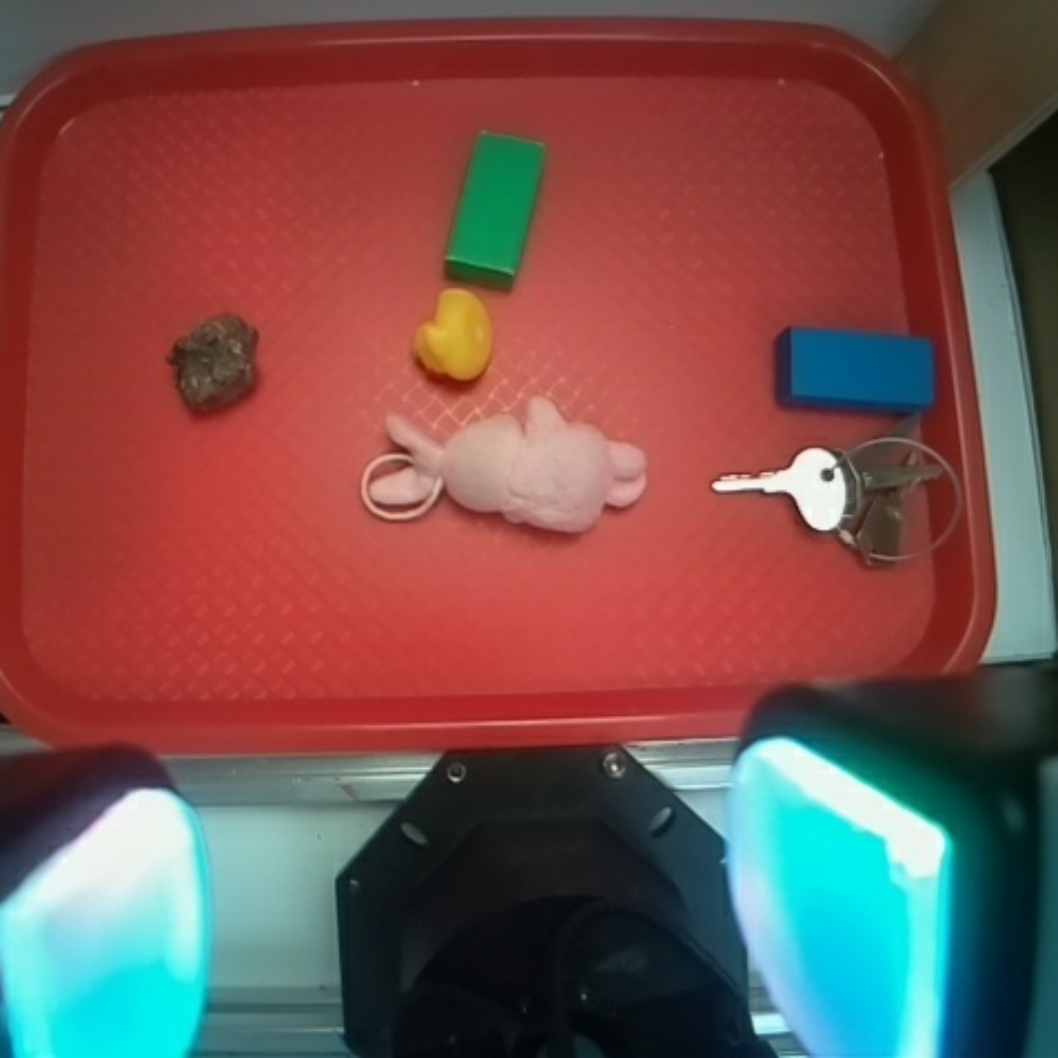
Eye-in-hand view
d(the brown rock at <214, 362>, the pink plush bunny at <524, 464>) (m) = 0.132
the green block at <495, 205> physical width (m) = 0.031
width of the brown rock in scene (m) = 0.036
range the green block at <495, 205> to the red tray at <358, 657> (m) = 0.196
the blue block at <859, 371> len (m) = 0.065
